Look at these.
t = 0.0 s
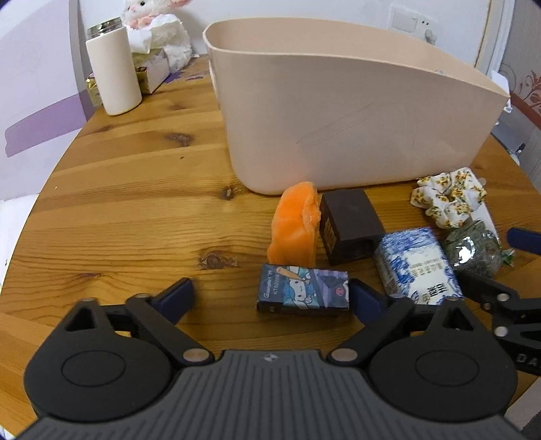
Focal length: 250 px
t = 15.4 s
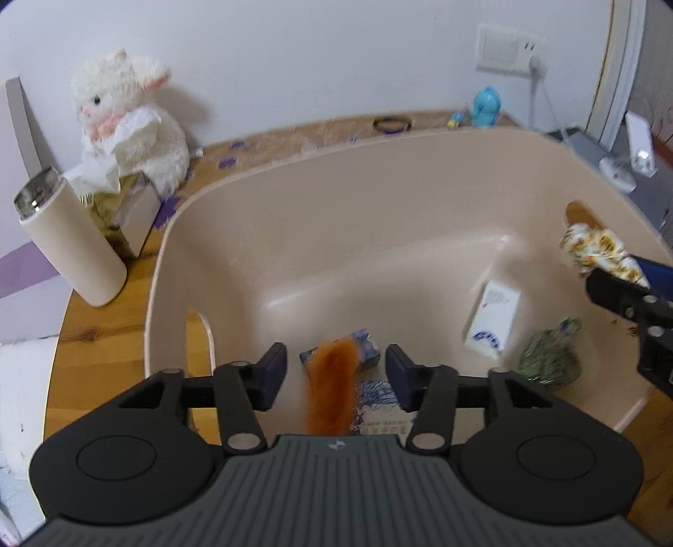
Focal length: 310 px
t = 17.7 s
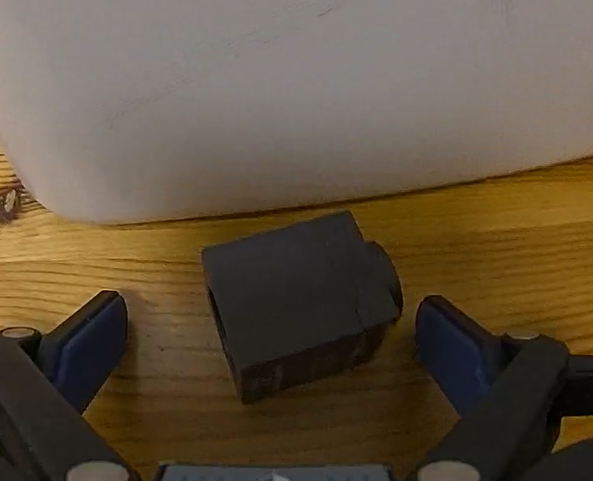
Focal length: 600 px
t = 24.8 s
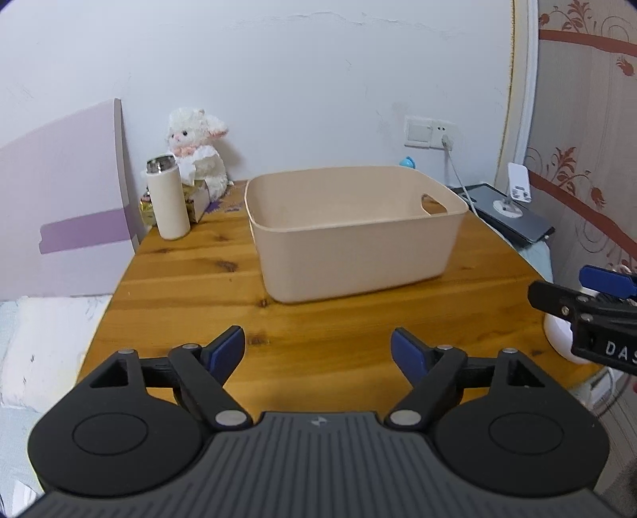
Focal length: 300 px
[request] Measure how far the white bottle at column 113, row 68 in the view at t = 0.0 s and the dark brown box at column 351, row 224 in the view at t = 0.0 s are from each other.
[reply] 35.8 centimetres
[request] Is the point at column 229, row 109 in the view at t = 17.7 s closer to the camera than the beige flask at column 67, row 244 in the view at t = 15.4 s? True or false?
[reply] true
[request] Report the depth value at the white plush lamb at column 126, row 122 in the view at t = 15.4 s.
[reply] 28.4 centimetres
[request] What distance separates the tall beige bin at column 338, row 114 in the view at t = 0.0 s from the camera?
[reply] 13.5 centimetres
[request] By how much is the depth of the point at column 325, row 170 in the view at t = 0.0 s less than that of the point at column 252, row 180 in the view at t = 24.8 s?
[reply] 25.5 centimetres
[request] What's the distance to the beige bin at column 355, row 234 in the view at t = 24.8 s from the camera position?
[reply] 31.8 centimetres
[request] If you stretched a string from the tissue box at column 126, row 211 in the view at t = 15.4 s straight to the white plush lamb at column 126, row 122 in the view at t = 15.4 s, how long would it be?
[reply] 11.5 centimetres
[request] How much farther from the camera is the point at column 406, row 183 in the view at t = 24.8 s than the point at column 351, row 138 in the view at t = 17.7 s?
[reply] 35.7 centimetres
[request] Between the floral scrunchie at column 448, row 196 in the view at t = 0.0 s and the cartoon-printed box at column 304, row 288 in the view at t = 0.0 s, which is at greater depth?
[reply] the floral scrunchie
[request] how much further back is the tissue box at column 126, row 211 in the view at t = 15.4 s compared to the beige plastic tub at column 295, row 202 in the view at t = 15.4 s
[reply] 8.5 centimetres
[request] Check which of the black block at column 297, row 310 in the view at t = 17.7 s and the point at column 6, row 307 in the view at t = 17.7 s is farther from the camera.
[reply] the point at column 6, row 307 in the view at t = 17.7 s
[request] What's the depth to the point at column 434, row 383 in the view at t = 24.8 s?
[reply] 7.4 centimetres
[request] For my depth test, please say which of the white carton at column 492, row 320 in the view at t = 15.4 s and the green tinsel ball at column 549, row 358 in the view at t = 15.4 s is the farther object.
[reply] the white carton
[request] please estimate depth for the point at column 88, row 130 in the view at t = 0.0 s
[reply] 28.9 centimetres
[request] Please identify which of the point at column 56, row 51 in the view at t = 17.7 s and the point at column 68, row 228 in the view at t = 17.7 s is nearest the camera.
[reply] the point at column 56, row 51 in the view at t = 17.7 s
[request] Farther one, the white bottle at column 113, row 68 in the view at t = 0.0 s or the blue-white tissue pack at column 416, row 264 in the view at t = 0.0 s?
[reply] the white bottle
